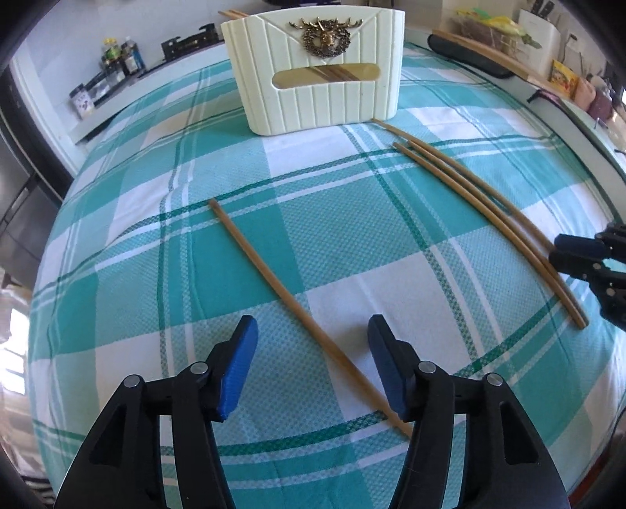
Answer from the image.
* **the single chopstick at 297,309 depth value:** 132 millimeters.
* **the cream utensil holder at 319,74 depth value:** 165 millimeters.
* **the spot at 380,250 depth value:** 144 millimeters.
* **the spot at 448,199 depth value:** 159 millimeters.
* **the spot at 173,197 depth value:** 187 millimeters.
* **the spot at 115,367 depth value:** 118 millimeters.
